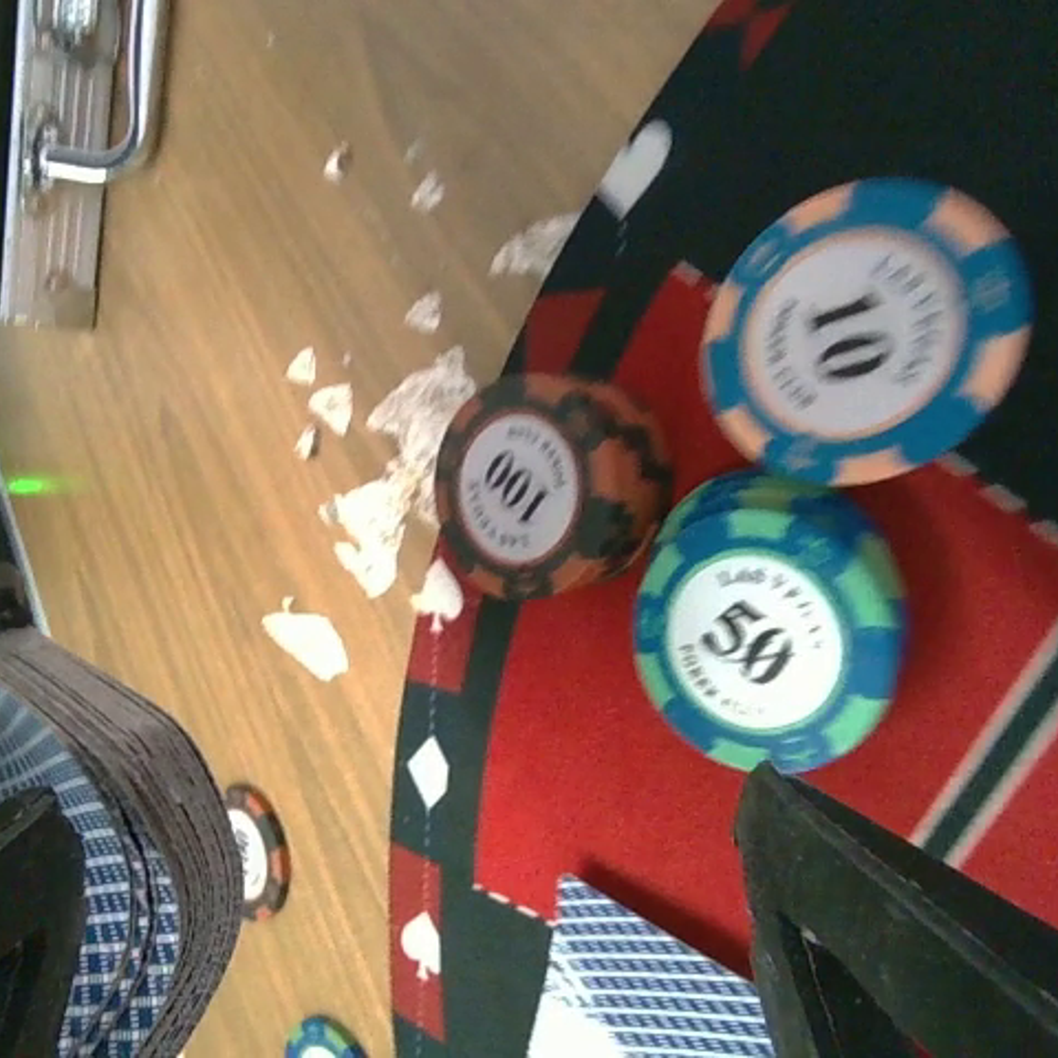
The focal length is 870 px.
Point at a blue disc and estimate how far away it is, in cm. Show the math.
Position in the image: (867, 336)
Endpoints: (766, 232), (967, 434)
Span in pixels = sqrt((967 - 766)**2 + (434 - 232)**2) = 285 px
Real span ~ 3.9 cm
Distance from the camera = focal length * real span / span in pixels = 870 * 3.9 / 285 = 11.9 cm
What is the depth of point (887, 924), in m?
0.063
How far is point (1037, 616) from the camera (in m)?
0.115
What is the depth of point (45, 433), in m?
0.357
